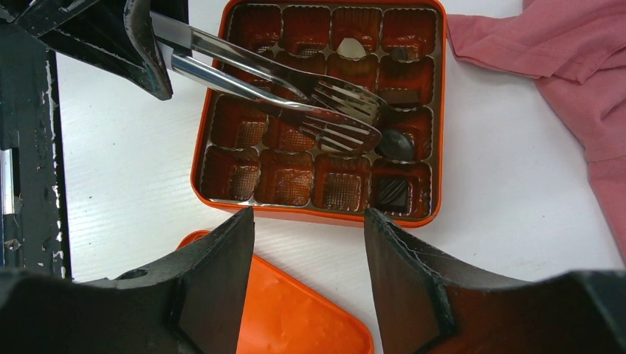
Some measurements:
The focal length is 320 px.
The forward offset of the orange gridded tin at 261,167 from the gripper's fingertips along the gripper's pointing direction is 8.7 centimetres.
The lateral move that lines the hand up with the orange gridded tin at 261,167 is 3.8 centimetres to the left.
